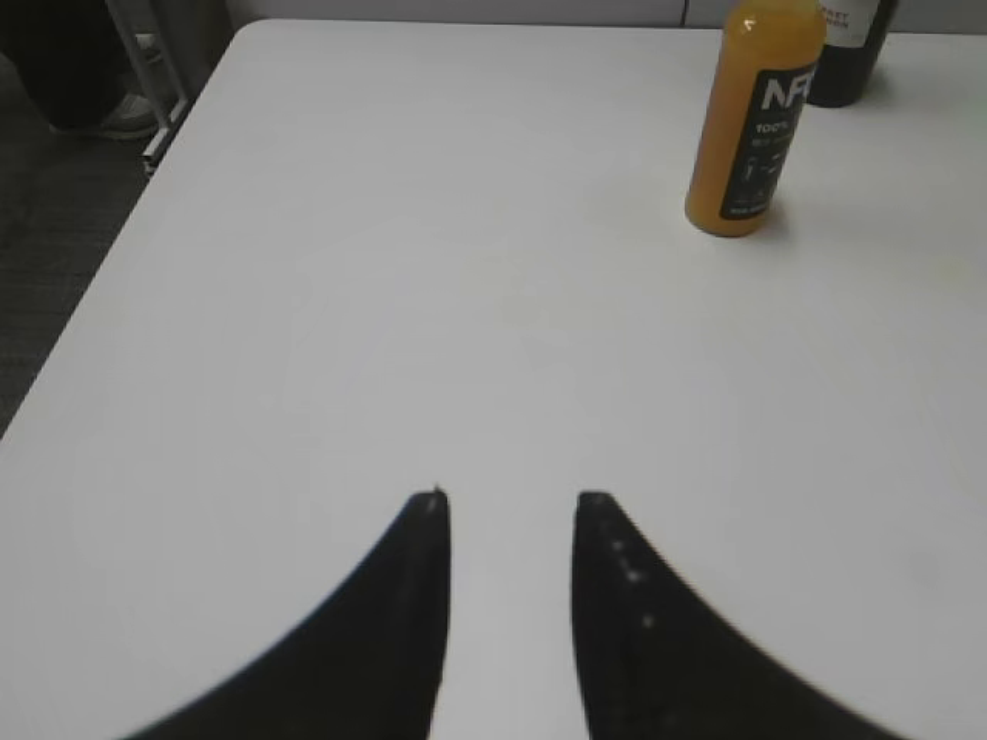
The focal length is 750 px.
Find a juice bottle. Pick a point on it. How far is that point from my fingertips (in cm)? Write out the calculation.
Where the fingertips would meet: pixel (511, 552), depth ≈ 12.0 cm
Juice bottle: pixel (773, 37), depth ≈ 40.7 cm
Forward = object depth - fingertip depth = 40.7 - 12.0 = 28.7 cm
Right of the fingertips ≈ 14.5 cm
Down from the fingertips ≈ -19.8 cm
Total distance = sqrt(forward^2 + right^2 + down^2) = sqrt(28.7^2 + 14.5^2 + (-19.8)^2) = 37.8 cm
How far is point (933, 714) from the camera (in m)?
0.31
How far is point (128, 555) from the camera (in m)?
0.37
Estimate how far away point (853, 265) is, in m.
0.48
